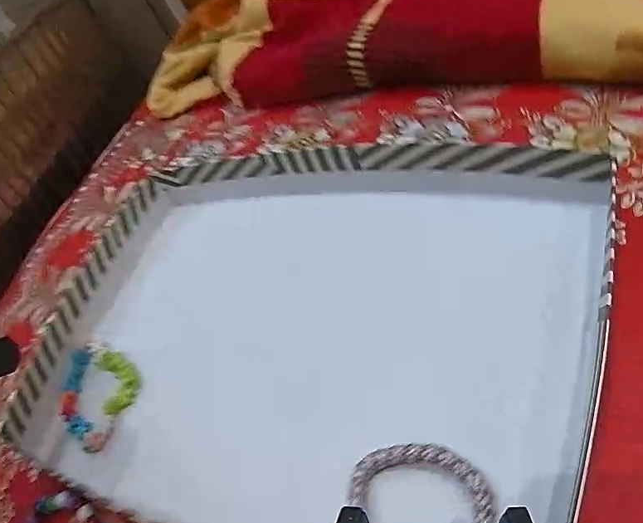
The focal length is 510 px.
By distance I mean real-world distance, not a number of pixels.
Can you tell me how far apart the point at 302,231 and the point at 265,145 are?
0.437 ft

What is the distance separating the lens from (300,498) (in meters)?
0.206

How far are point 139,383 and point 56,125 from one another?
531 mm

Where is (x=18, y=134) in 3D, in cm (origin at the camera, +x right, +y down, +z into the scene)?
(-41.8, -19.8, 60.4)

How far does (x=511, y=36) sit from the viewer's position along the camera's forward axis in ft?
1.085

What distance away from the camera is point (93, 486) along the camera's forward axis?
26.2cm

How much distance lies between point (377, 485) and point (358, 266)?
0.406 feet

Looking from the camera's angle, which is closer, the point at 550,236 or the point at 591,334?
the point at 591,334

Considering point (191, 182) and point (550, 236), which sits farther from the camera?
point (191, 182)

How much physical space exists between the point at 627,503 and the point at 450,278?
5.45 inches

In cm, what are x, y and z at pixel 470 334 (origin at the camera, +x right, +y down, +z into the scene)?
(6.9, 3.3, 22.7)

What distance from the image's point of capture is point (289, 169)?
1.104 ft

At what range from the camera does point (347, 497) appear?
0.198 m

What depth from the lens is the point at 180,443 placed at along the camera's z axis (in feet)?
0.830

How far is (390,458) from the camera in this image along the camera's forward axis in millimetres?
197

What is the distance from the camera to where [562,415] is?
184 mm

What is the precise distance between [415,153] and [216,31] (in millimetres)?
346

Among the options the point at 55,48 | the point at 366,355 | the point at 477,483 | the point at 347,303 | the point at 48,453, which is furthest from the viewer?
the point at 55,48

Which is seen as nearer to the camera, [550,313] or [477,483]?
[477,483]

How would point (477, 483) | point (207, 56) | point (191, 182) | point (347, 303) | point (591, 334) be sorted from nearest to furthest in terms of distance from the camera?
point (477, 483) → point (591, 334) → point (347, 303) → point (191, 182) → point (207, 56)

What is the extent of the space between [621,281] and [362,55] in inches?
10.51

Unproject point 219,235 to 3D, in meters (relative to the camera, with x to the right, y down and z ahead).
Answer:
(-0.072, -0.020, 0.356)

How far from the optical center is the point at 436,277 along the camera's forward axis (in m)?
0.257
